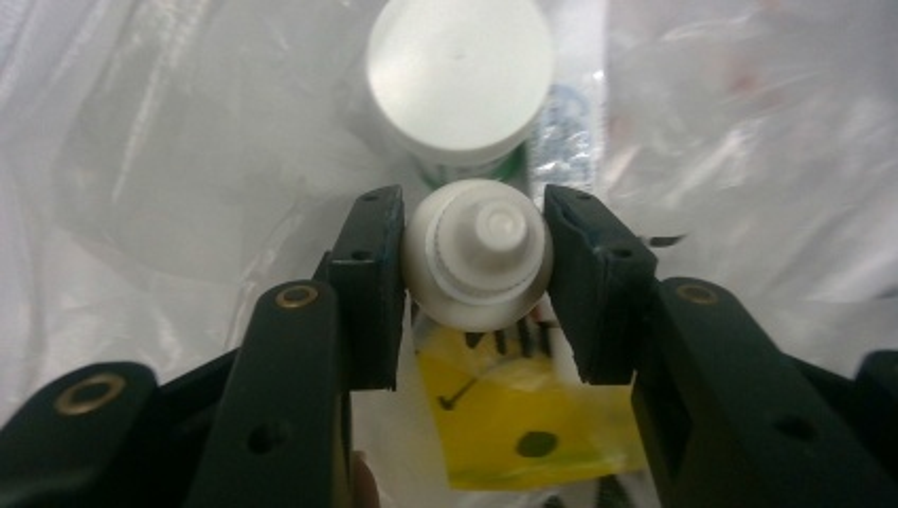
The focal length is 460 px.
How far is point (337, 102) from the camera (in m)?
0.15
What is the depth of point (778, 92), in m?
0.14
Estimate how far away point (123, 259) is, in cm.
15.0
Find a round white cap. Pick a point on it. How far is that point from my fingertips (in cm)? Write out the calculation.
Where the fingertips would meet: pixel (469, 234), depth ≈ 10.8 cm
Round white cap: pixel (460, 51), depth ≈ 9.8 cm
Forward = object depth − fingertip depth = 9.8 − 10.8 = -1.0 cm
Right of the fingertips ≈ -0.2 cm
Down from the fingertips ≈ -3.9 cm
Total distance = √(forward² + right² + down²) = √((-1.0)² + (-0.2)² + (-3.9)²) = 4.0 cm
